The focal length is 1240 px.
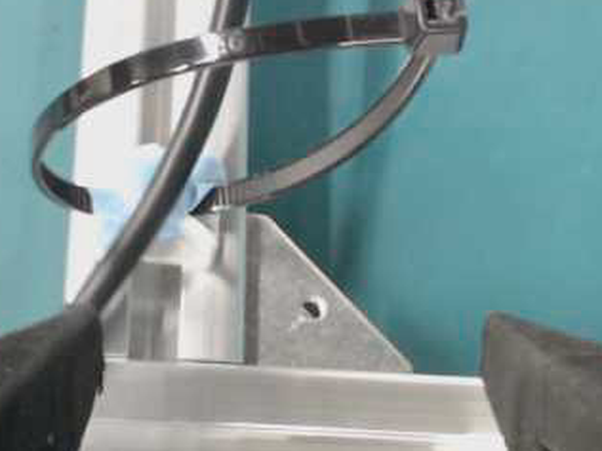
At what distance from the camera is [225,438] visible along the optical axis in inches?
7.61

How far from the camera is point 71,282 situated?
203 millimetres

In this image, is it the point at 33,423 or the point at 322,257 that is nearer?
the point at 33,423

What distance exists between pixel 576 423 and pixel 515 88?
15.8cm

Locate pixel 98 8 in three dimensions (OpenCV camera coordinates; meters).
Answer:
(-0.036, -0.039, 0.224)

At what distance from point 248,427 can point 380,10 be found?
0.109 meters

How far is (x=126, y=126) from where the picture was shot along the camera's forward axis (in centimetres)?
21.4

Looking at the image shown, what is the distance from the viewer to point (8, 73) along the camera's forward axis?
245 millimetres

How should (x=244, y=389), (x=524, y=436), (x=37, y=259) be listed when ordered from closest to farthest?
(x=524, y=436), (x=244, y=389), (x=37, y=259)

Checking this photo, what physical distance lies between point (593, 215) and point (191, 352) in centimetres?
9.6

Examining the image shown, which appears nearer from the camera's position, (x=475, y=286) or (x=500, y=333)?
(x=500, y=333)

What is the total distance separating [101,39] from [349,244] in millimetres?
61

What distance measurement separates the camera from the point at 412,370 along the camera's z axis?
230 mm

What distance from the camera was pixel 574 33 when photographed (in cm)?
27.1

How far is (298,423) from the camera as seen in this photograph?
0.196 metres

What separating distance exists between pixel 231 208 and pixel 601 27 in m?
0.109

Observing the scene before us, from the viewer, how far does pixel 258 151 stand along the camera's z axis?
0.809 ft

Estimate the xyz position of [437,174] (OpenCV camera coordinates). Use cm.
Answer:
(2.7, -1.0, 25.0)

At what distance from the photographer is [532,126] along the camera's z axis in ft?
0.850

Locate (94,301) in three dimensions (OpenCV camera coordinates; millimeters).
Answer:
(-33, 12, 198)

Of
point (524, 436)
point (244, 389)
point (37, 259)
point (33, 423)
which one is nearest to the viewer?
point (33, 423)

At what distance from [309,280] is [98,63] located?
2.09 inches

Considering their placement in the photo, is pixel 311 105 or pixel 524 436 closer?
pixel 524 436
